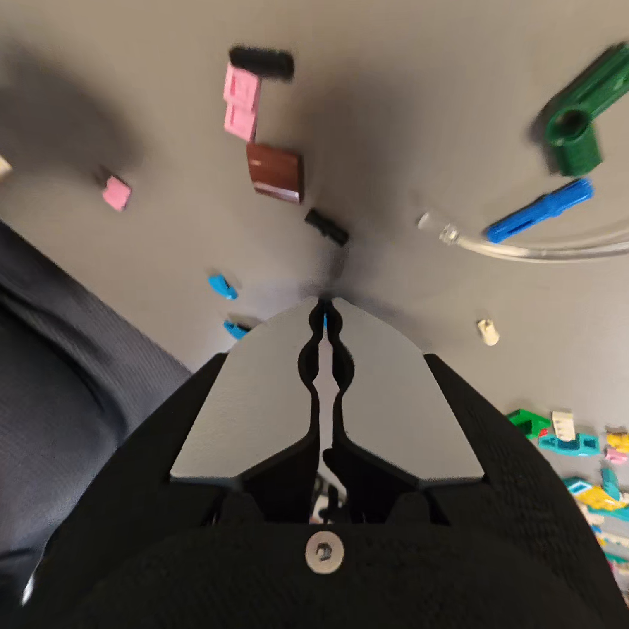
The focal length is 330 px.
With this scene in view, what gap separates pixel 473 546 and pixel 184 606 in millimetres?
42

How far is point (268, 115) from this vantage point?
0.308 ft

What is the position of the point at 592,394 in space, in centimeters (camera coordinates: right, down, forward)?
(11.8, 3.4, 13.6)

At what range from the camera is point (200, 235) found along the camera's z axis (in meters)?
0.15

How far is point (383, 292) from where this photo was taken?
0.444 feet

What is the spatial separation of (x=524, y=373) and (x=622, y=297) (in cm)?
5.7

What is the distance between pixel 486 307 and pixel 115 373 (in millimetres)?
317

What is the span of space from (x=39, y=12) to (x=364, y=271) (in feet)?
0.39

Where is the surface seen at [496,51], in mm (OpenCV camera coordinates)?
(35, -51, 65)

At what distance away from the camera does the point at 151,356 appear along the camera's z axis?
327 mm

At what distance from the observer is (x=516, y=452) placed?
0.219ft

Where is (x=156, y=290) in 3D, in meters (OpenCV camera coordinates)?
(-0.099, -0.014, 0.215)

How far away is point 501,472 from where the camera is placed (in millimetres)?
63

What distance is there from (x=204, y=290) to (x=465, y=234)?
14.2 cm

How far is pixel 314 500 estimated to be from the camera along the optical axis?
43.3cm

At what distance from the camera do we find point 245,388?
85 mm

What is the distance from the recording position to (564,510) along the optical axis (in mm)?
56
